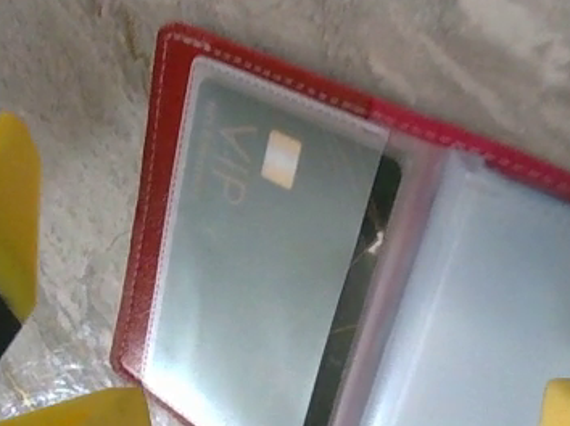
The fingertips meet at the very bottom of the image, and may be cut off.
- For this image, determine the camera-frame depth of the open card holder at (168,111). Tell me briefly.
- The open card holder at (168,111) sits about 162 mm away.
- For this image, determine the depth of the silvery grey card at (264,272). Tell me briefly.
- The silvery grey card at (264,272) sits about 156 mm away.
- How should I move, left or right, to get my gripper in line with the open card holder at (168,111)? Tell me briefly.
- I'm going with left.
